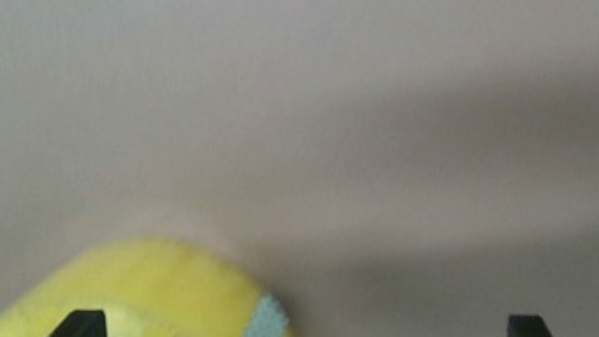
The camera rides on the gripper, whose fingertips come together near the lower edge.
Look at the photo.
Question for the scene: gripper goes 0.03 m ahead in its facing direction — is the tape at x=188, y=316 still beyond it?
Yep.
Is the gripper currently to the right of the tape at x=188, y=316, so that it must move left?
Yep.
